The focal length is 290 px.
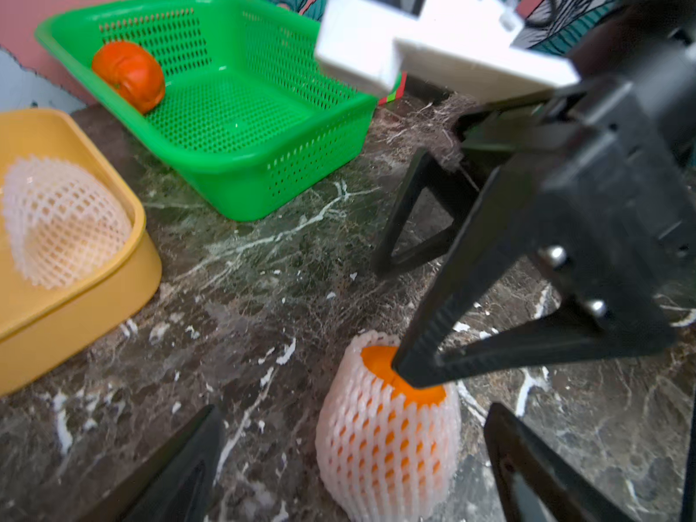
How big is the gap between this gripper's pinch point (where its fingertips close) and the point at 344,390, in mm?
47

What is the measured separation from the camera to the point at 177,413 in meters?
0.200

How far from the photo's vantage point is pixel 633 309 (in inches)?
3.17

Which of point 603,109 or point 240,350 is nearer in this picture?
point 603,109

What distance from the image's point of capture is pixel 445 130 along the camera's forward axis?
42.6cm

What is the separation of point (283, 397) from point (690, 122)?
0.238 metres

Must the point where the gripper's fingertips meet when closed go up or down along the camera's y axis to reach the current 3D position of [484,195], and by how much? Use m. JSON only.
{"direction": "up", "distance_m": 0.067}

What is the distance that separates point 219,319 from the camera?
0.785 feet

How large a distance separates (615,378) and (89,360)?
15.61 inches

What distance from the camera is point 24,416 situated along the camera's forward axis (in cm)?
19.4

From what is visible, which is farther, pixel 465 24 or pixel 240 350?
pixel 240 350

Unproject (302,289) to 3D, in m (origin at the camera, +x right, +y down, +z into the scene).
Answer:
(-0.040, 0.023, 0.260)

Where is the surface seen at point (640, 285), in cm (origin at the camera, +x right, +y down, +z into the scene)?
(7.7, 0.6, 7.7)

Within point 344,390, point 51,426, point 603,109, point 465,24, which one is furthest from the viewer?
point 51,426

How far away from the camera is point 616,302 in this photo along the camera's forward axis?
8.1cm

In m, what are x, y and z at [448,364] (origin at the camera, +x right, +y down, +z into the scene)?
(0.036, 0.034, 0.105)

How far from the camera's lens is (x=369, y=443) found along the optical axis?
13.2 cm

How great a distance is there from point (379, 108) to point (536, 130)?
0.416 m

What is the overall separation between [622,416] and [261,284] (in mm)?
293

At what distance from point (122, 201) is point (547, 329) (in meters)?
0.288

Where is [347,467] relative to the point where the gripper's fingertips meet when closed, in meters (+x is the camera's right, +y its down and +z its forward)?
(-0.001, 0.041, 0.041)

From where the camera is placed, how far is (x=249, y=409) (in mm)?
204

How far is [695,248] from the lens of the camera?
89 mm

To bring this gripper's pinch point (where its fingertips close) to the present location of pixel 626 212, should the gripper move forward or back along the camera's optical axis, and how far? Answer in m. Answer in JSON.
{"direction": "back", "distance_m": 0.025}

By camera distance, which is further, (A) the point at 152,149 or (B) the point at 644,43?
(A) the point at 152,149

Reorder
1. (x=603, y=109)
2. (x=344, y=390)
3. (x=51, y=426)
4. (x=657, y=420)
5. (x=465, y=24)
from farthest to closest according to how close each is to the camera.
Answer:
(x=657, y=420)
(x=51, y=426)
(x=344, y=390)
(x=465, y=24)
(x=603, y=109)

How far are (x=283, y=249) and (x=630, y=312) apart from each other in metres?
0.248
